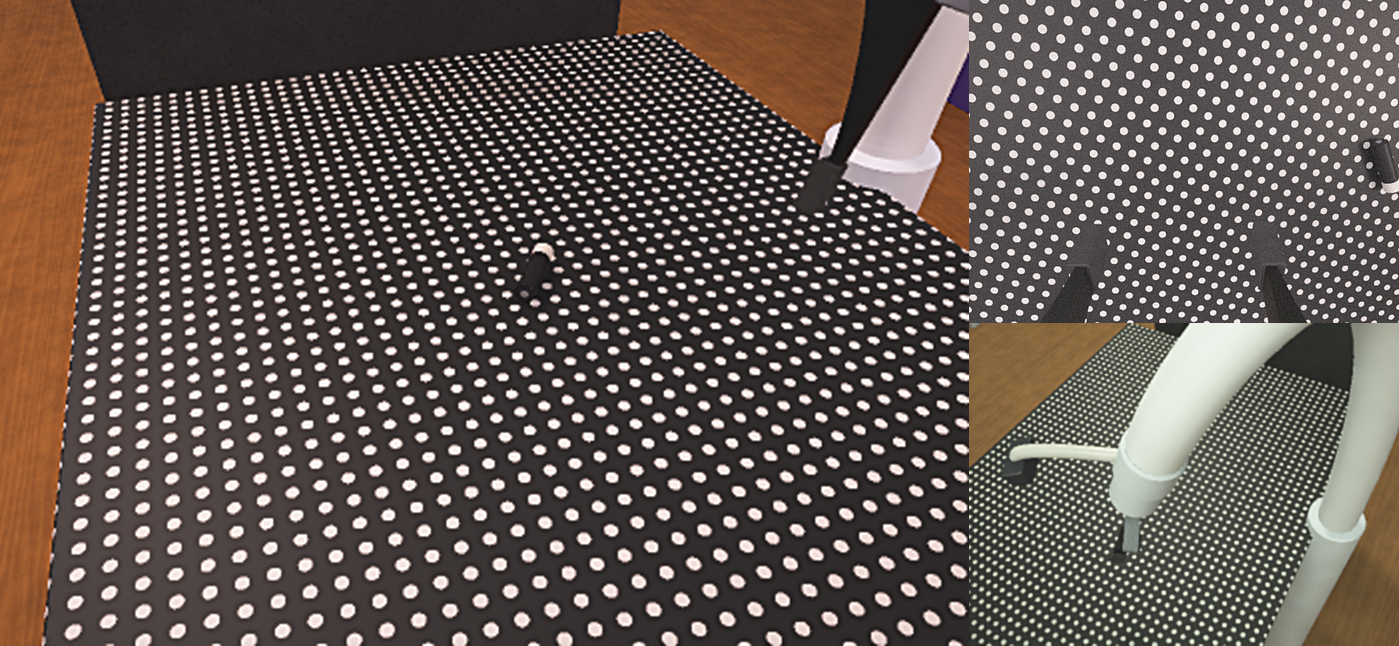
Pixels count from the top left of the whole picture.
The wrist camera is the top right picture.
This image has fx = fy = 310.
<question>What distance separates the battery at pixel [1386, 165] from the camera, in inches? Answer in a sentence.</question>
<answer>Along the camera's viewing axis, the battery at pixel [1386, 165] is 11.1 inches out.</answer>
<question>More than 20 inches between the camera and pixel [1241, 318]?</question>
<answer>no</answer>
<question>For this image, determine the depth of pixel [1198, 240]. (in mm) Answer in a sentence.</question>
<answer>Along the camera's viewing axis, pixel [1198, 240] is 298 millimeters out.</answer>
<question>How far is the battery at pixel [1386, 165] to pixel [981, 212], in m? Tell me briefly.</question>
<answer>Straight-line distance, the battery at pixel [1386, 165] to pixel [981, 212]: 0.358 meters.</answer>
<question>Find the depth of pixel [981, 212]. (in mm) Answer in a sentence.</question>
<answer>The z-distance from the camera to pixel [981, 212] is 270 millimeters.</answer>
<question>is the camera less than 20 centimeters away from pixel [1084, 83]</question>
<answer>no</answer>
